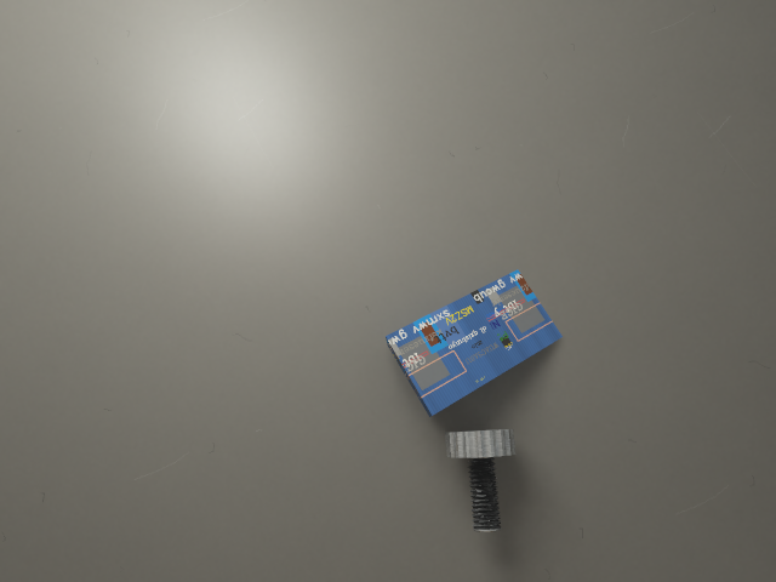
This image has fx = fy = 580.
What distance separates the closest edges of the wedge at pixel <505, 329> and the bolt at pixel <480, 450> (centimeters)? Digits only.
1.2
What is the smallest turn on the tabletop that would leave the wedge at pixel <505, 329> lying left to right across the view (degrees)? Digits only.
30
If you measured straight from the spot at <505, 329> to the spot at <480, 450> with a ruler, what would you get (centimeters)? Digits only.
7.7
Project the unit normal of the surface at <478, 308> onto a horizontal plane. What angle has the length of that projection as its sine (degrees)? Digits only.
21
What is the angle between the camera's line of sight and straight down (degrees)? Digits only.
13
